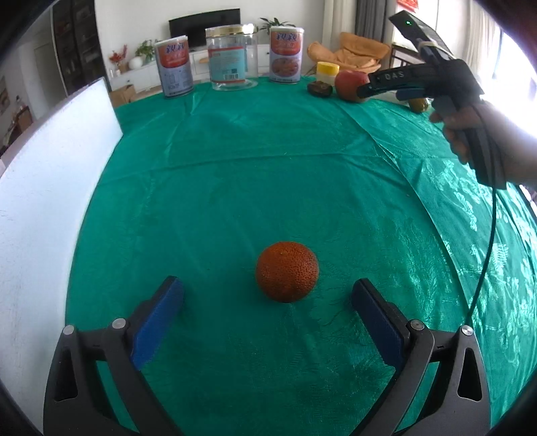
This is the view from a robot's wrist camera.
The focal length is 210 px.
Question: distance from camera to the apple? Reply in plain English.
Answer: The apple has a depth from the camera of 259 mm.

Question: Can you tell me which is farther away, the orange or the green tablecloth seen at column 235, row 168? Reply in plain English.
Answer: Of the orange and the green tablecloth, the one sitting further away is the green tablecloth.

Question: Before I do anything, I need to know how wide the orange is. Reply in plain English.
Answer: The real-world width of the orange is close to 31 mm.

